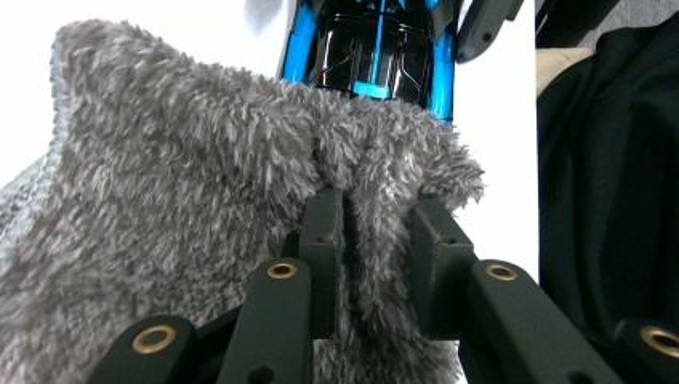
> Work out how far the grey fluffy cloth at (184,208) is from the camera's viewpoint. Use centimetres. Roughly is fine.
Around 10 centimetres.
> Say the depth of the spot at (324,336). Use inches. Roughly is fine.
Around 3 inches.
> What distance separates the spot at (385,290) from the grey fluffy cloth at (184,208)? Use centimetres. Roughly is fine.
Around 6 centimetres.
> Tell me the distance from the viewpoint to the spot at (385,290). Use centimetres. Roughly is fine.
Around 9 centimetres.
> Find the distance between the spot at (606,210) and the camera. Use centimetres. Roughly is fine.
Around 22 centimetres.
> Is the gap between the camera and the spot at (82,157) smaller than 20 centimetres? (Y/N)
Y.
